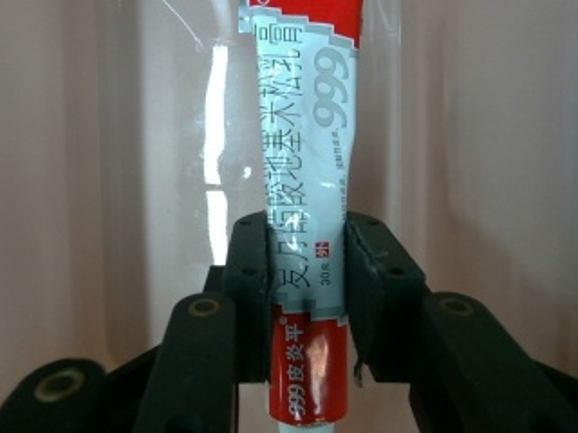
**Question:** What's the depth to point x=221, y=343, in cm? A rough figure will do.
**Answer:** It's 6cm away.

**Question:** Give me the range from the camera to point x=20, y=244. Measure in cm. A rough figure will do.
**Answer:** The depth is 15cm.

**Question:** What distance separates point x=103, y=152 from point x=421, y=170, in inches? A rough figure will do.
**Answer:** My estimate is 6in.

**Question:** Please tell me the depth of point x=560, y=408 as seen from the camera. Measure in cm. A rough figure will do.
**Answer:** Estimated at 5cm.

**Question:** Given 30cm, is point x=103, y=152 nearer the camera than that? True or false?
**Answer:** True

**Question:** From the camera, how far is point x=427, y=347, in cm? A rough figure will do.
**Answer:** Depth: 7cm.

